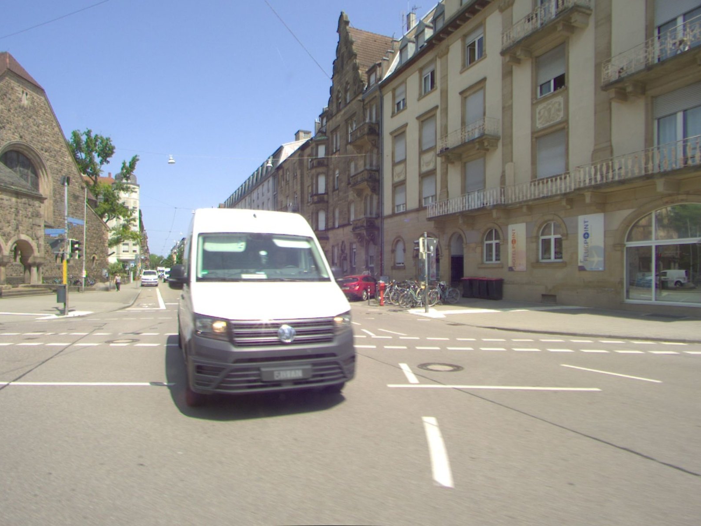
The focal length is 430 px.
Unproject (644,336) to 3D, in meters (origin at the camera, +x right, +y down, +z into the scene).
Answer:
(7.65, 1.84, 11.63)

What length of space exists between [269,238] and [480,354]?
204 inches

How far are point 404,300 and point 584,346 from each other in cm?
1060

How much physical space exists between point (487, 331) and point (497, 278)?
32.1 feet

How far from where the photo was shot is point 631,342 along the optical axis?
35.9ft

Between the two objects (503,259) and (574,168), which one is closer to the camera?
(574,168)

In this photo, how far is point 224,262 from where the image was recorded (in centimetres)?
664

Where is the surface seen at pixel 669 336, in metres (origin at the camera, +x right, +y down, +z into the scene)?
(8.29, 1.85, 11.63)

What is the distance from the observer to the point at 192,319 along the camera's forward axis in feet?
15.3

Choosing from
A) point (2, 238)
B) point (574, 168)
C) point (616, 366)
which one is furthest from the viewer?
point (2, 238)

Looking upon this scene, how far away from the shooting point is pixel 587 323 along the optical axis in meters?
14.2

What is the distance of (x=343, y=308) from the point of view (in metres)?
5.25

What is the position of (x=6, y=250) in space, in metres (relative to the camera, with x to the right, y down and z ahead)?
(-22.13, -0.75, 26.56)

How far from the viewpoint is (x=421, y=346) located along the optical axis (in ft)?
32.2

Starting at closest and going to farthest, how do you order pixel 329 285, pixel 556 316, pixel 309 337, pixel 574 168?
pixel 309 337, pixel 329 285, pixel 556 316, pixel 574 168

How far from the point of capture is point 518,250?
21.4 metres

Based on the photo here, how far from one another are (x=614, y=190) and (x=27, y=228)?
3406cm

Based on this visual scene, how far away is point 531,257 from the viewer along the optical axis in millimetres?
20729

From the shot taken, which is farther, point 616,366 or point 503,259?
point 503,259

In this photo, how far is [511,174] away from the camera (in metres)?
21.7

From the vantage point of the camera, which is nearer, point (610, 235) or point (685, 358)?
point (685, 358)

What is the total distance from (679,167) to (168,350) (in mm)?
16078

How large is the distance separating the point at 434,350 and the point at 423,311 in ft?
32.6
